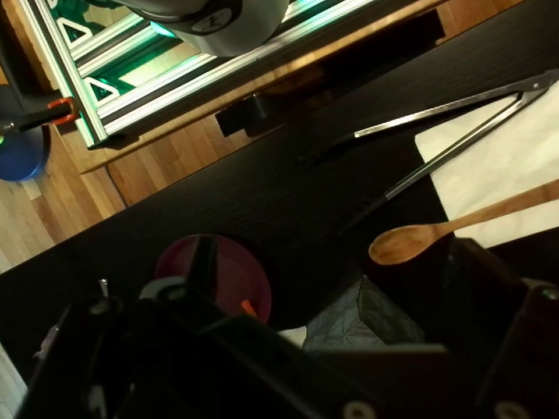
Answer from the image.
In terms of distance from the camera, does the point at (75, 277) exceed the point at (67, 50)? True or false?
true
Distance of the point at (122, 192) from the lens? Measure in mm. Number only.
1498
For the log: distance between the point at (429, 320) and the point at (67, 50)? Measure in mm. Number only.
584
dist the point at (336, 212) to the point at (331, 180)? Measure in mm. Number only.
44
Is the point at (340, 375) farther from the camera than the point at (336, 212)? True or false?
false
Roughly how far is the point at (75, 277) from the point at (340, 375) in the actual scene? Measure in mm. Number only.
725
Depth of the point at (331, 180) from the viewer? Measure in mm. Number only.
572
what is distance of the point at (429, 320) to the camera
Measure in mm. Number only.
588
